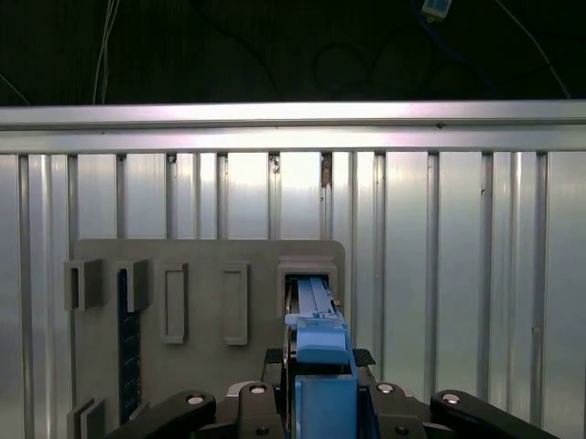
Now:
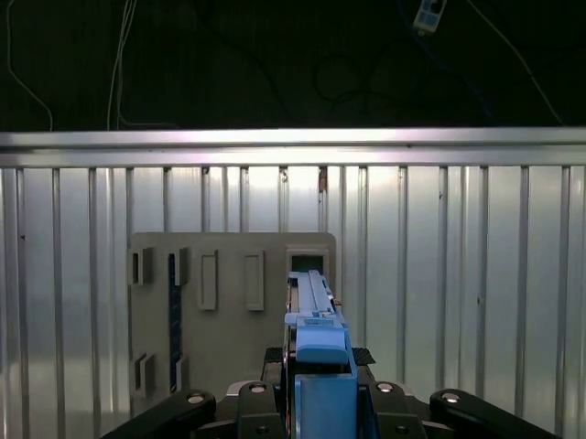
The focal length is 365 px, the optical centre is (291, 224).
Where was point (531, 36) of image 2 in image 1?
[549, 21]
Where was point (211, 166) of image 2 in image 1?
[178, 153]
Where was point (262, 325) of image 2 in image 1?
[246, 363]
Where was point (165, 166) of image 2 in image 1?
[118, 153]
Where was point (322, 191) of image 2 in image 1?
[326, 186]
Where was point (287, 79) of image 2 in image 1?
[284, 69]
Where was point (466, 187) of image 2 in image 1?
[517, 180]
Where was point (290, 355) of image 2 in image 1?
on the gripper
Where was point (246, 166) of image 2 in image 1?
[225, 153]
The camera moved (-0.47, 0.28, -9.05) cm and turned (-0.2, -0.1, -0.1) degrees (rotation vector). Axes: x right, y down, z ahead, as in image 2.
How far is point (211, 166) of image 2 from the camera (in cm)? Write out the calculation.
Match in image 1: (178, 153)
Lens distortion: small
With the camera's turn undone = (178, 153) rotated by (0.2, 0.1, 0.1) degrees = (179, 152)
Parallax in x = 179 - 211 = -32 px
Pixels from centre = 179 - 291 = -112 px
Depth = (focal length · move right - pixels from centre · move ahead) / parallax = (365 · (-0.47) - (-112) · (-9.05)) / (-32) = (-171.55 - 1013.6) / (-32) = -1185.15 / (-32) = 37.0 cm
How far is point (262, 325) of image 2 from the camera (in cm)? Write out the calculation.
Match in image 1: (246, 363)
Lens distortion: small
With the camera's turn undone = (246, 363) rotated by (0.2, 0.1, 0.1) degrees = (246, 361)
Parallax in y = 361 - 325 = 36 px
Pixels from centre = 361 - 224 = 137 px
Depth = (focal length · move down - pixels from centre · move ahead) / parallax = (365 · 0.28 - 137 · (-9.05)) / 36 = (102.2 - (-1239.85)) / 36 = 1342.05 / 36 = 37.3 cm
